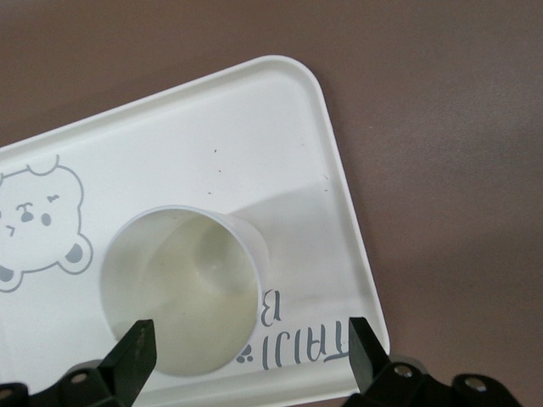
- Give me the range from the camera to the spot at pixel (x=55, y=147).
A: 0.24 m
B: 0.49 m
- A
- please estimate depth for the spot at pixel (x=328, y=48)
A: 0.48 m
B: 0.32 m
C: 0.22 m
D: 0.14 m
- C
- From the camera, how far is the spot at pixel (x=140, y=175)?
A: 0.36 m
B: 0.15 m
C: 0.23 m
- C
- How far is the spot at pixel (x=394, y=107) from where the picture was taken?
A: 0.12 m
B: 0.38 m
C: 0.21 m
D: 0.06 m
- C
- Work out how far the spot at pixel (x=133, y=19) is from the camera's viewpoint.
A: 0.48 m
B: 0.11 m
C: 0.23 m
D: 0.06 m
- C
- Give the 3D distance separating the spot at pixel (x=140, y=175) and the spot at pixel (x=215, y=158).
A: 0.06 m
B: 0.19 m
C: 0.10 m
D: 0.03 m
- A
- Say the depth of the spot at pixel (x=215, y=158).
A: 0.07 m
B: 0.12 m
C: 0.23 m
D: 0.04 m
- C
